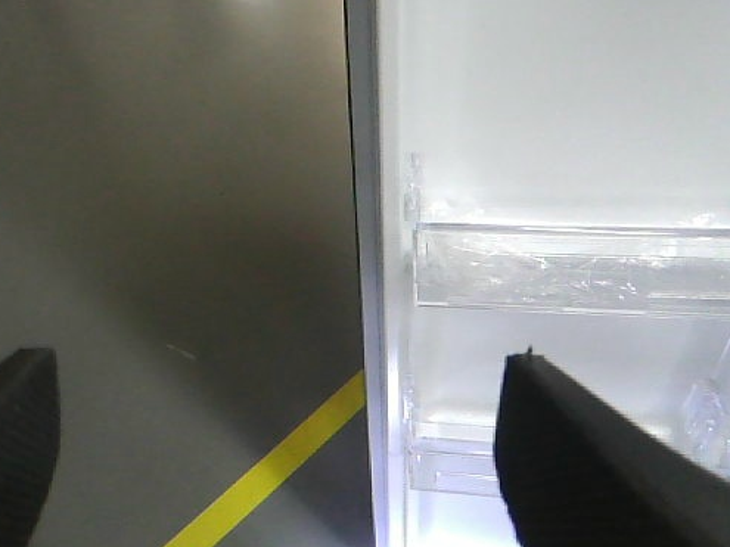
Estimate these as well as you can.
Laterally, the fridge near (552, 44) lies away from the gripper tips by 0.176 meters right.
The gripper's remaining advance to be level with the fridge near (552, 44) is 0.372 meters.
